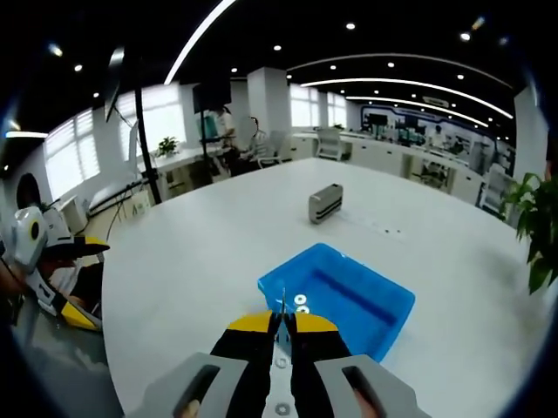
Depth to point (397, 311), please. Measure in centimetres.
18.6 cm
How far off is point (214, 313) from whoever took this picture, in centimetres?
22.7 cm
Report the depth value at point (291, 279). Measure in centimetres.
25.4 cm
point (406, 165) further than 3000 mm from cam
No
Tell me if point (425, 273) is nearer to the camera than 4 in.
No
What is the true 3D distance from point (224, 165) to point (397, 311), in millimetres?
2422 mm
